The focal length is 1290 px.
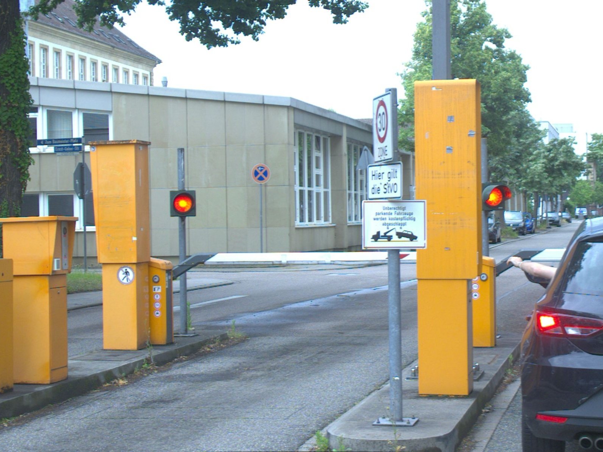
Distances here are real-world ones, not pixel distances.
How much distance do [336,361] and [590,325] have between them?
624 centimetres

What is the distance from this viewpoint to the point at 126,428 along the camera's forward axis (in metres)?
9.04

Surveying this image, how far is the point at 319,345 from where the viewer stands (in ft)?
46.7

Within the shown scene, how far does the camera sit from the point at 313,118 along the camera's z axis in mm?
40418

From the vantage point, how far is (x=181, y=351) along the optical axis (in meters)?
12.9

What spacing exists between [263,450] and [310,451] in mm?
307

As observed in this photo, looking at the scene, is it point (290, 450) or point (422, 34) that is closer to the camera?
point (290, 450)

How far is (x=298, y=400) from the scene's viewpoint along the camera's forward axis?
10.1 m

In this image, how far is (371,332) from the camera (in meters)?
15.5

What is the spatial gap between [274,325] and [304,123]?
908 inches

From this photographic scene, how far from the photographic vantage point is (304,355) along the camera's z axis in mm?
13294

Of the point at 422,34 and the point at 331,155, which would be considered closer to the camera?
the point at 331,155

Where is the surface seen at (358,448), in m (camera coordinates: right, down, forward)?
(0.33, 1.28, 7.48)

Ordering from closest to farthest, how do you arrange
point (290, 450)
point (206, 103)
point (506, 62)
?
point (290, 450) < point (206, 103) < point (506, 62)

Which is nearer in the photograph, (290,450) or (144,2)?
(290,450)

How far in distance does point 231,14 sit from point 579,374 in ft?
69.7

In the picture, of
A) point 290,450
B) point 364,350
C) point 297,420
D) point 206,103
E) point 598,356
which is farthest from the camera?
point 206,103

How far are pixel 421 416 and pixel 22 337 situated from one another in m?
3.43

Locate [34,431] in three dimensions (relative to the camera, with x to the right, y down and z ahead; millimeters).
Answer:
(-1866, 1423, 9018)

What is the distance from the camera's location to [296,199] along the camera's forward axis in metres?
38.9

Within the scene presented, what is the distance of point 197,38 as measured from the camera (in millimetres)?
27409

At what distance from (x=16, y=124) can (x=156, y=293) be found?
9.11m

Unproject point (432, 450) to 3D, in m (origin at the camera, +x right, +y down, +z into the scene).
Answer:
(0.75, 1.28, 7.42)
